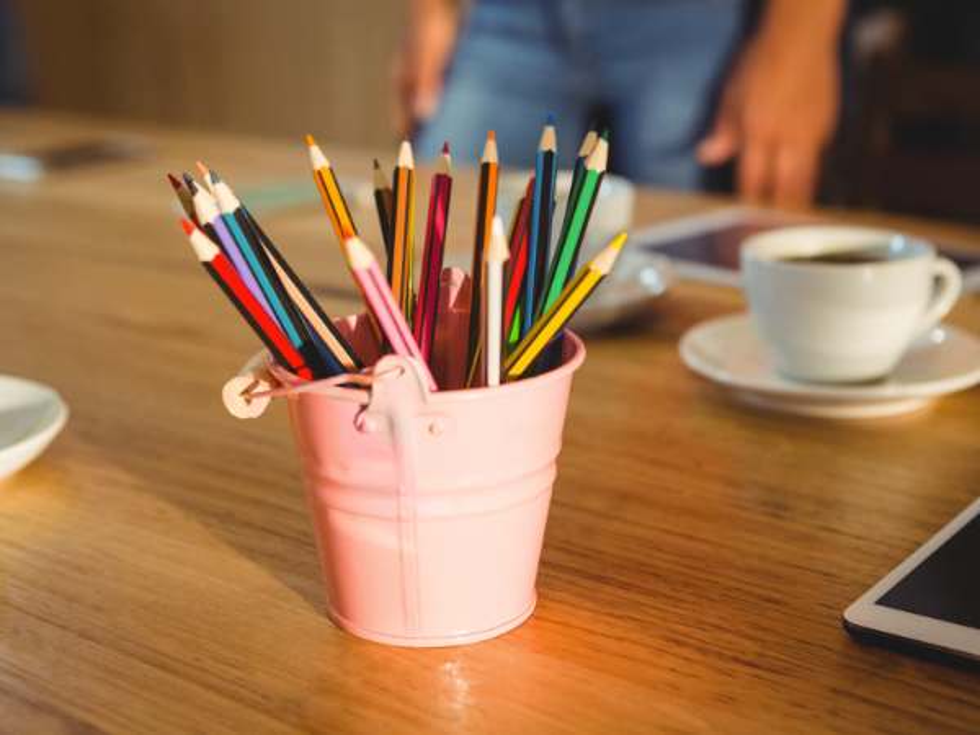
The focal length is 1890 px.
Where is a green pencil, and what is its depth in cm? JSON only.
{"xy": [575, 224], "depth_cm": 74.7}
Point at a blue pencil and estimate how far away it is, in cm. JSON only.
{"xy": [539, 224], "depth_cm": 75.5}
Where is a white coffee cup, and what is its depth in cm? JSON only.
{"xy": [843, 298], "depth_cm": 100.8}
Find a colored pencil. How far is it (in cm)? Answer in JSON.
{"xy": [479, 245], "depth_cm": 75.5}
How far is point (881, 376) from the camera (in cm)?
104.3
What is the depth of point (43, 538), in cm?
86.5
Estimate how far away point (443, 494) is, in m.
0.734
